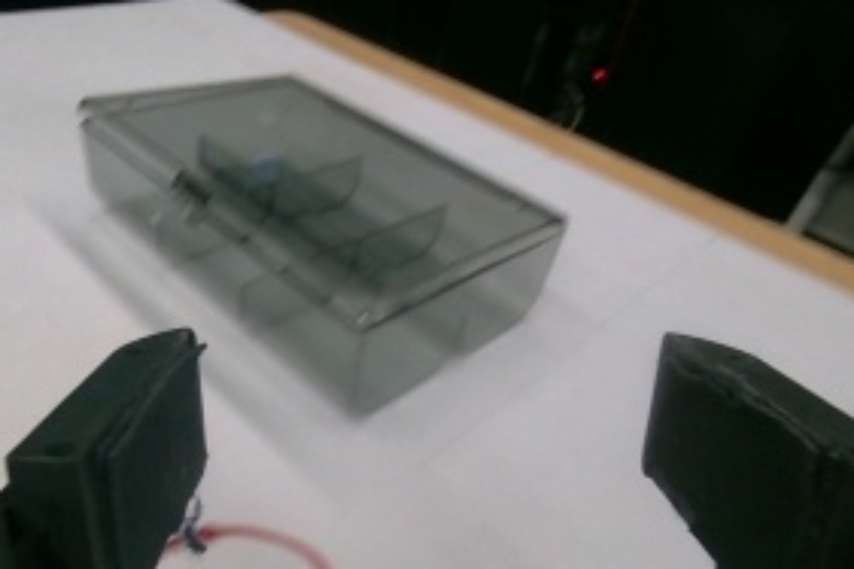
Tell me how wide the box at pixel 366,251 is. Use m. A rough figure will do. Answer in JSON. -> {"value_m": 0.20}
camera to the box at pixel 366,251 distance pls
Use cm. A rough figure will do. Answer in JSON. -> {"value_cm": 29}
